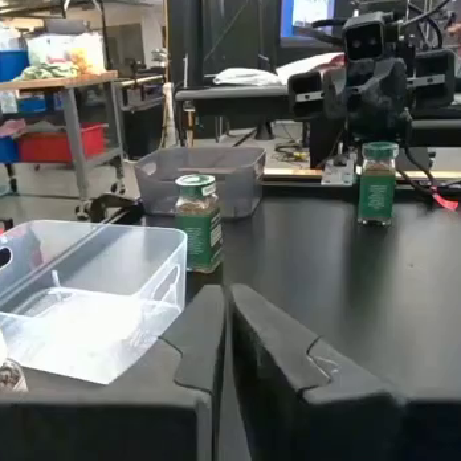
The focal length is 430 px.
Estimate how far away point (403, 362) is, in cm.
33.6
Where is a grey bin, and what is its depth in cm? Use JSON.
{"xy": [216, 160], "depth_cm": 76.0}
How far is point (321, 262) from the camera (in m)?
0.500
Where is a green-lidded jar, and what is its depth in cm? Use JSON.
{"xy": [196, 208], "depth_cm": 47.4}
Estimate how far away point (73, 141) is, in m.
3.137
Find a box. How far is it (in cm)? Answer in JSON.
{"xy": [74, 282], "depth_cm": 48.3}
